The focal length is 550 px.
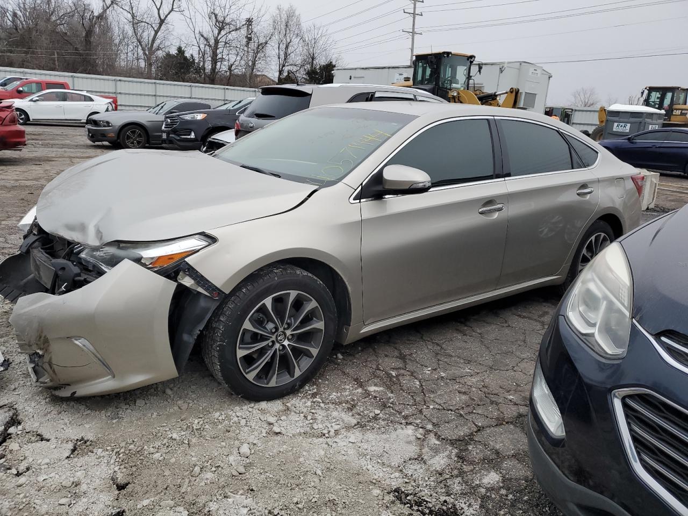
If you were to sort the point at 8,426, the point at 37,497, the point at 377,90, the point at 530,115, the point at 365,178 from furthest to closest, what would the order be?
the point at 377,90, the point at 530,115, the point at 365,178, the point at 8,426, the point at 37,497

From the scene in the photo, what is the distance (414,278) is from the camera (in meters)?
3.15

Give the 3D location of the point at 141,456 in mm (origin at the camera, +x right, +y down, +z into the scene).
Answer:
(-868, 849, 2344)

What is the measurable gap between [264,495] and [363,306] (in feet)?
3.76

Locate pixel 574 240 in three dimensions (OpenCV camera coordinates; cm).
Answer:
(170, -13, 403)

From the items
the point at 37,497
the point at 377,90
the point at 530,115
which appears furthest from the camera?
the point at 377,90

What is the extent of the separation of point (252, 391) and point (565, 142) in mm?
2963

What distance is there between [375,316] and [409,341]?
23.5 inches

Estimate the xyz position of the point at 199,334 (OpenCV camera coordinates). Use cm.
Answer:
(-70, 37, 266)

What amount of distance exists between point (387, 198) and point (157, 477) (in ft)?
5.80

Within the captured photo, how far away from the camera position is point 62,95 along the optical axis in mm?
19594

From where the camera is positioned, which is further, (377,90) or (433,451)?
(377,90)

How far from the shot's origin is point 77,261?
2533 mm

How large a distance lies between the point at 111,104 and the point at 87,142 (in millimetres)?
5871

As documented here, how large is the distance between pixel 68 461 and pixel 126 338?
549 millimetres

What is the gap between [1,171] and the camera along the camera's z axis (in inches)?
359

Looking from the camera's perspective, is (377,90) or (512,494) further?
(377,90)

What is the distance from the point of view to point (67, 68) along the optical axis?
142 ft

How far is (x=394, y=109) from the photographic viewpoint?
3.58 meters

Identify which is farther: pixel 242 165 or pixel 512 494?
pixel 242 165

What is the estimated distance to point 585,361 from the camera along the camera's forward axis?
68.4 inches

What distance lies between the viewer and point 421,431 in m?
2.64

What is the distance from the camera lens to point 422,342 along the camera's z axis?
141 inches
